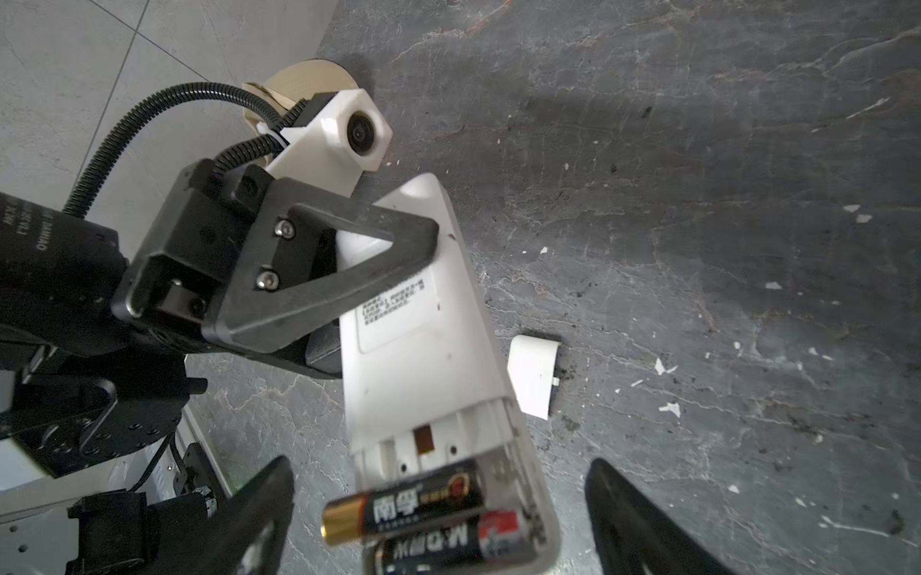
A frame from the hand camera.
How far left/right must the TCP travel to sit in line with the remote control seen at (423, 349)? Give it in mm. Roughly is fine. 4 left
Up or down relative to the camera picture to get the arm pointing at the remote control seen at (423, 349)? up
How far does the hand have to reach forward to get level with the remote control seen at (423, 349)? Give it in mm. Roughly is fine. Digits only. 17
